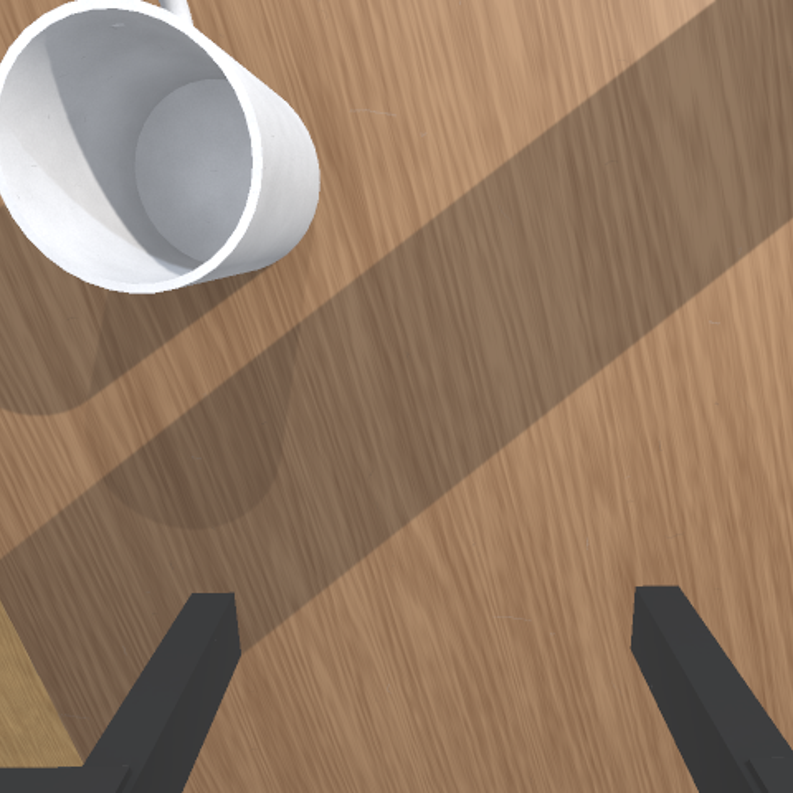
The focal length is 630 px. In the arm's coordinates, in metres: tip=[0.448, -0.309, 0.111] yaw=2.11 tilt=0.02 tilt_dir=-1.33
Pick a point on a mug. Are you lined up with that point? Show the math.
Mug: pixel (146, 149)
Spot straight below the gripper: (438, 386)
Gap right in the image ≈ -0.125 m
Gap up in the image ≈ 0.108 m
Image right, in the arm's axes = (cos(yaw), sin(yaw)) = (cos(2.11), sin(2.11)) = (-0.513, 0.858)
Image up, in the arm's axes = (-sin(yaw), cos(yaw)) = (-0.858, -0.513)
Move = gap right × image right + gap up × image up = -0.125 × (-0.513, 0.858) + 0.108 × (-0.858, -0.513) = (-0.029, -0.163) m
New position = tip + move = (0.448, -0.309) + (-0.029, -0.163) = (0.419, -0.472) m
Distance to move = √((-0.029)² + (-0.163)²) = 0.166 m
Lined up (within 0.02 m)? 0.166 ≥ 0.02, so no
